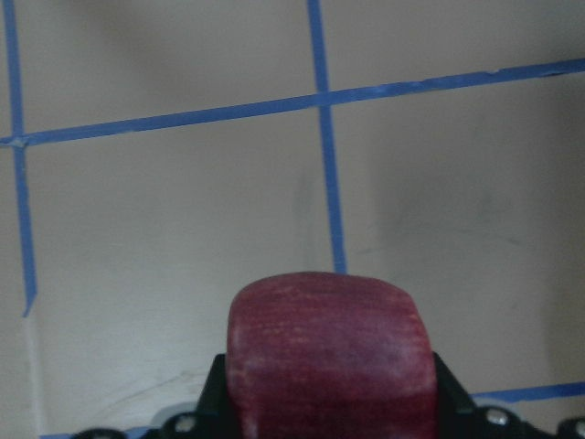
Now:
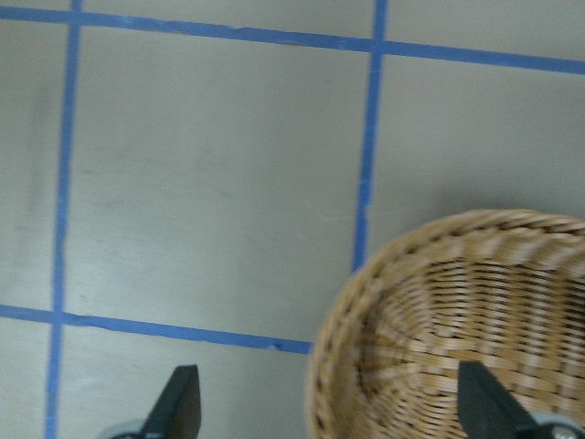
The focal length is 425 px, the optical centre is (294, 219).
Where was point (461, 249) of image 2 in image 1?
out of view
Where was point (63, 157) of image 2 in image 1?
[337, 242]
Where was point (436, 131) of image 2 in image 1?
out of view
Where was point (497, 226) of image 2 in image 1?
out of view
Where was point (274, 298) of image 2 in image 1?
out of view
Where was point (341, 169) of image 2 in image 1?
out of view
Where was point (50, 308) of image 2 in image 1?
hidden
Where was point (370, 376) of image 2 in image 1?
out of view
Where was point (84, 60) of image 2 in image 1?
[340, 139]
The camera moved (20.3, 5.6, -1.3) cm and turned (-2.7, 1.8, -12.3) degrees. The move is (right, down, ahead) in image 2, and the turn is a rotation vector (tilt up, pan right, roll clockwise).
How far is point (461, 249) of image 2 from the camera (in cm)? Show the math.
Match in image 1: out of view, so can't triangulate
Depth by eye ≈ 29.4 cm
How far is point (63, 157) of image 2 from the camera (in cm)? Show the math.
Match in image 1: (337, 242)
Lens distortion: small
Without the rotation = (337, 242) rotated by (2.7, -1.8, 12.3) degrees = (320, 229)
Disparity in x = 320 - 63 = 257 px
Pixels from centre = 320 - 294 = 26 px
Depth = (focal length · move right - pixels from centre · move ahead) / disparity = (425 · 20.3 - 26 · (-1.3)) / 257 = (8627.5 - (-33.8)) / 257 = 8661.3 / 257 = 33.7 cm
